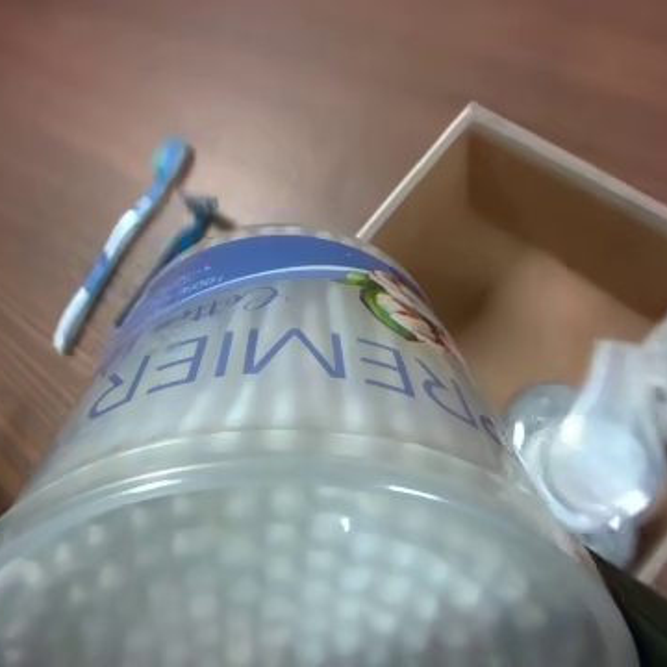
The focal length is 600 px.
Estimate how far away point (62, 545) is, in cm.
7.0
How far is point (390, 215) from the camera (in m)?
0.307
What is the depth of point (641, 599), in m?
0.068
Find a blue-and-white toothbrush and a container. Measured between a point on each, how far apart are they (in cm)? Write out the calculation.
Blue-and-white toothbrush: at (175, 156), depth: about 46.3 cm
Container: at (276, 512), depth: about 6.8 cm
Offset across the image: about 18.0 cm
Depth offset = 46.3 - 6.8 = 39.5 cm
Total distance = sqrt(offset across the image^2 + depth offset^2) = sqrt(18.0^2 + 39.5^2) = 43.4 cm
